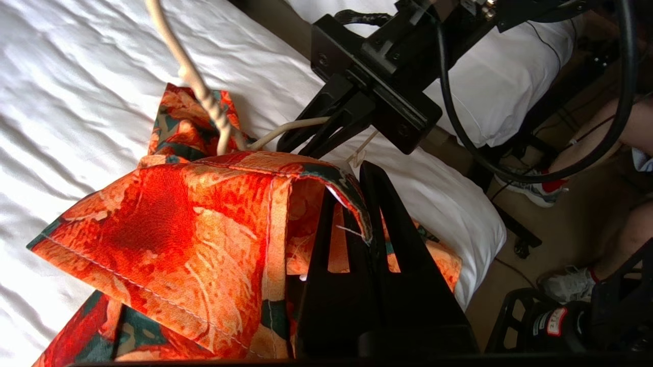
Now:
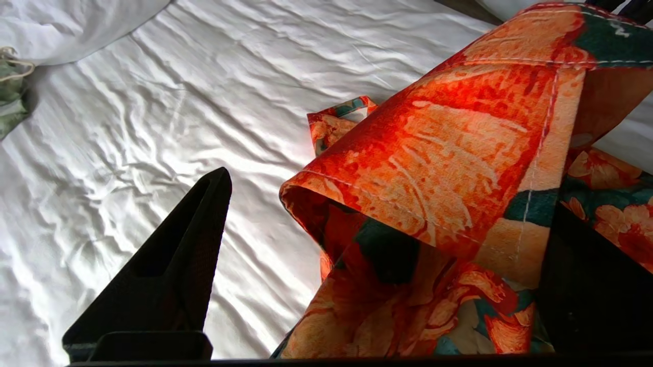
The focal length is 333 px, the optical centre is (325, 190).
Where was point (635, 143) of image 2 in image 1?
[418, 201]
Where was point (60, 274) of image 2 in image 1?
out of view
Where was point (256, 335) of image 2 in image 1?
out of view
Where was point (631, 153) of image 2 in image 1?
[415, 209]
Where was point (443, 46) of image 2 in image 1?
[284, 90]
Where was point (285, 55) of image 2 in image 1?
[110, 67]
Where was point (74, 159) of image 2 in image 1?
out of view
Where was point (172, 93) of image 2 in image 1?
out of view
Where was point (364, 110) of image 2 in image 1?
hidden
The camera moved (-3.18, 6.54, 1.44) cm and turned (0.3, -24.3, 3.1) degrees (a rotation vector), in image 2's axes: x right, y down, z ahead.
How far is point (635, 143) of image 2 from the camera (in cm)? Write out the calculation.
Match in image 1: (418, 201)
Lens distortion: small
Without the rotation = (418, 201) rotated by (-0.3, 24.3, -3.1) degrees = (604, 195)
Shift in y = 195 − 143 = 52 px
Pixels from centre = 195 − 190 = 5 px
Depth = (focal length × move down − pixels from centre × move ahead) / shift = (333 × 6.54 − 5 × 1.44) / 52 = (2177.82 − 7.2) / 52 = 2170.62 / 52 = 41.7 cm
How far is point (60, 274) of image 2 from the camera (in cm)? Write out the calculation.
Match in image 1: out of view, so can't triangulate
Depth ≈ 44.4 cm
